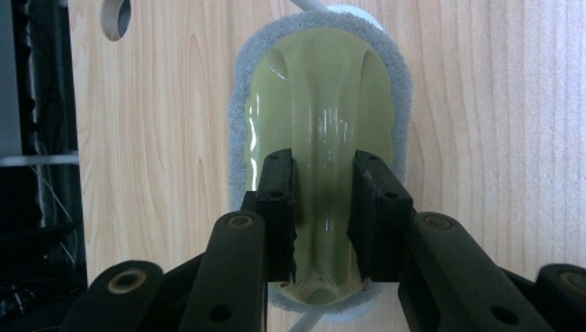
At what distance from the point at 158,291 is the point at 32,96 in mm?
1843

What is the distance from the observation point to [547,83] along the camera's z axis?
133 mm

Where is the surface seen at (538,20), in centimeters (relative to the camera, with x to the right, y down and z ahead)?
(11.0, -6.5, 13.3)

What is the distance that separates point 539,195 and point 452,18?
0.10 meters

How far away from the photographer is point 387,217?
0.08 m

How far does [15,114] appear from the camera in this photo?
4.210 ft

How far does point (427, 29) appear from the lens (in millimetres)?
155

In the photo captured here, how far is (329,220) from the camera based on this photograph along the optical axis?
9.8 cm

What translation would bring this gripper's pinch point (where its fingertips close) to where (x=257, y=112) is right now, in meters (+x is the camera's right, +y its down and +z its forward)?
(-0.023, -0.028, 0.000)

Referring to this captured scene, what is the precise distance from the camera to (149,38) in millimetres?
267

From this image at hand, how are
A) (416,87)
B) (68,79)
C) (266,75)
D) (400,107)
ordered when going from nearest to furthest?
(266,75), (400,107), (416,87), (68,79)

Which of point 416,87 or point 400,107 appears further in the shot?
point 416,87

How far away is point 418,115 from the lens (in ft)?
0.53

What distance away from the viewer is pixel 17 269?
4.458ft

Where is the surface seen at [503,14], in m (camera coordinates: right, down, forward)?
(0.098, -0.071, 0.139)

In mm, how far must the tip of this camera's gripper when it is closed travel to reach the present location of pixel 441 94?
90

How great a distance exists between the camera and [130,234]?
0.30 m

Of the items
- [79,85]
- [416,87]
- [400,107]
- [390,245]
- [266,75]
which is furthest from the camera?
[79,85]

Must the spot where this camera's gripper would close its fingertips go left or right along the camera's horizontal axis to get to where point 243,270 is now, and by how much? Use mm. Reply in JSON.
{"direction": "left", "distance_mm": 19}

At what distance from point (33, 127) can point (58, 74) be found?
0.923ft

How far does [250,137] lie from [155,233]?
21.2 centimetres

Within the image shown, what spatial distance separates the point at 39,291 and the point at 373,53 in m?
1.78

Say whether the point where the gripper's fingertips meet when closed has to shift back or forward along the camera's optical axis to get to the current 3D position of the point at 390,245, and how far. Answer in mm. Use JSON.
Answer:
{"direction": "back", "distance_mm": 34}

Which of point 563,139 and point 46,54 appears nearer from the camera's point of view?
point 563,139

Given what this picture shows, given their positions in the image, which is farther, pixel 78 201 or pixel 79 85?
pixel 78 201

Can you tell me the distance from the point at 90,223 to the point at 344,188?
0.35 metres

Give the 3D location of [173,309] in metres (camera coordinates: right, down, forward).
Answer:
(-0.024, 0.029, 0.061)
